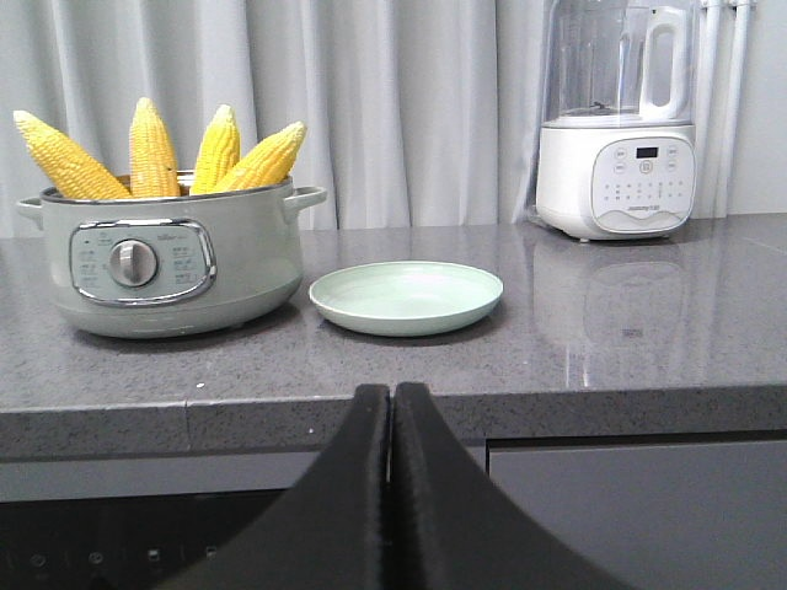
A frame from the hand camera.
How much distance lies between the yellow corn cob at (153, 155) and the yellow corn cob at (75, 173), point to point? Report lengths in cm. around 8.7 centimeters
